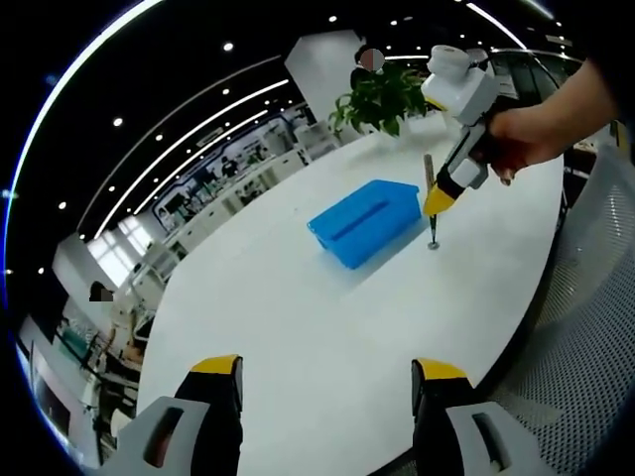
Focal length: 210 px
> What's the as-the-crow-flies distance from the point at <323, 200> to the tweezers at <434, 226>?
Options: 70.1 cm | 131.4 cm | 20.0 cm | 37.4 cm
37.4 cm
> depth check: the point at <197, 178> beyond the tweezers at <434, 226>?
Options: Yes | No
Yes
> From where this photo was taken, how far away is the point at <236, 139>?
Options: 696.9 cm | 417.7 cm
417.7 cm
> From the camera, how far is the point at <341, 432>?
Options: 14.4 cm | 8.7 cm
14.4 cm
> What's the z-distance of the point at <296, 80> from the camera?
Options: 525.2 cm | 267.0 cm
267.0 cm
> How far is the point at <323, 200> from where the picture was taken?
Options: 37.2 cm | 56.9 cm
56.9 cm
